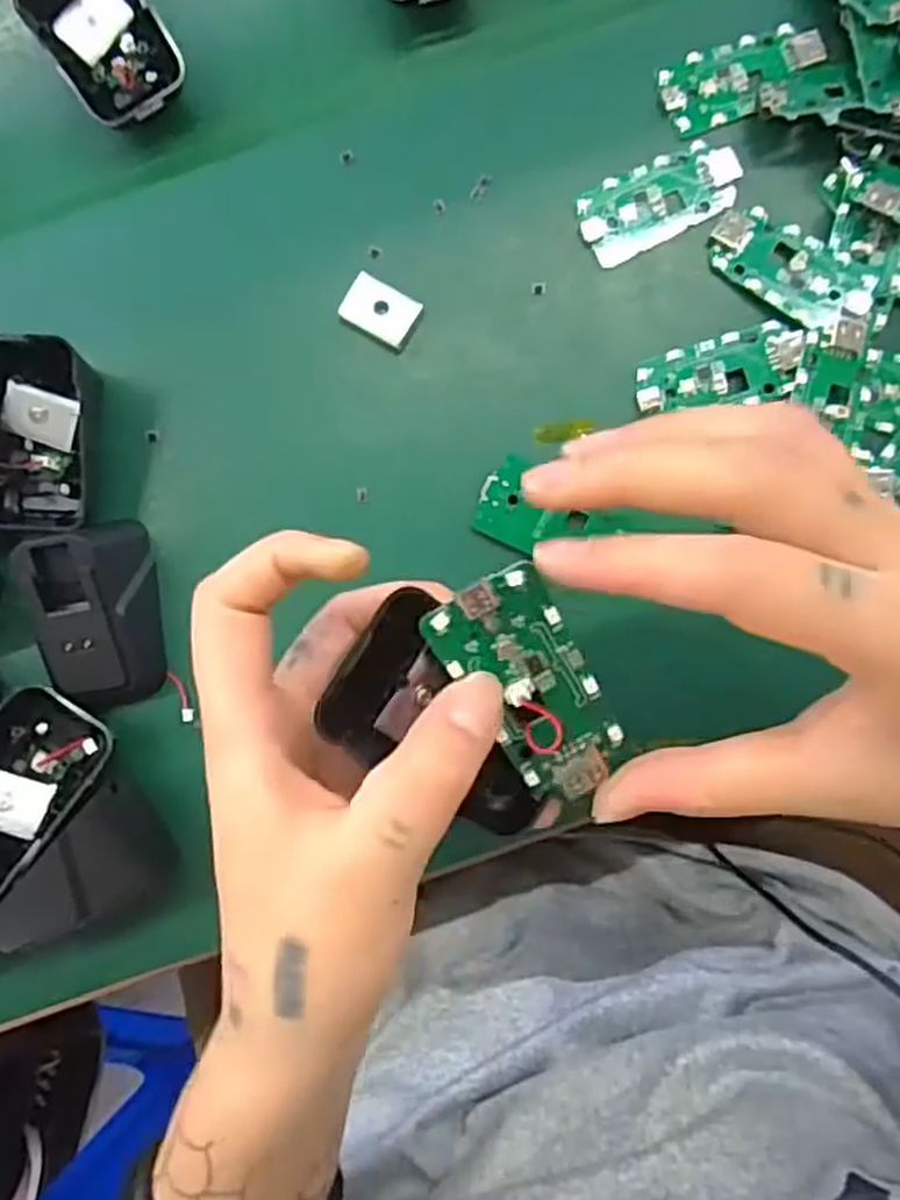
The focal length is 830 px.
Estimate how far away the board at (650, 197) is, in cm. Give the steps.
Opposite edges: (581, 238), (738, 159)
Physical span ≈ 7.0 cm
Apparent span = sqrt((738 - 581)^2 + (238 - 159)^2) = 176 px
Depth = focal length * physical span / apparent span = 830 * 7.0 / 176 = 33.0 cm
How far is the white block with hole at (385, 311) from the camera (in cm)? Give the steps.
Opposite edges: (346, 292), (413, 330)
Physical span ≈ 3.0 cm
Apparent span = sqrt((413 - 346)^2 + (330 - 292)^2) = 77 px
Depth = focal length * physical span / apparent span = 830 * 3.0 / 77 = 32.3 cm
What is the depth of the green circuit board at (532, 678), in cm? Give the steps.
Opposite edges: (471, 585), (589, 796)
Physical span ≈ 6.1 cm
Apparent span = sqrt((589 - 471)^2 + (796 - 585)^2) = 242 px
Depth = focal length * physical span / apparent span = 830 * 6.1 / 242 = 20.9 cm
